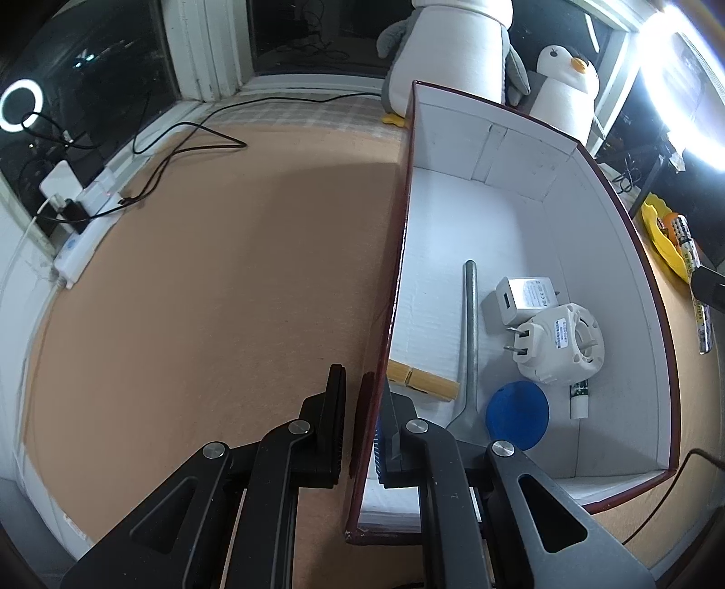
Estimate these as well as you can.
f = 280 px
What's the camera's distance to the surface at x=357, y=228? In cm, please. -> Roughly 23.8 cm from the viewpoint.
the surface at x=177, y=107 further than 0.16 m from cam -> Yep.
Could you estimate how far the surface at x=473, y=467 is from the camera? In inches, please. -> Looks like 2.5 in.
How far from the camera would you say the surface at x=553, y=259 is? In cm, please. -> It's about 23.8 cm away.
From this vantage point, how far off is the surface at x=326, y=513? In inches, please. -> About 5.3 in.
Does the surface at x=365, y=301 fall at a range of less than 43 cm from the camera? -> Yep.
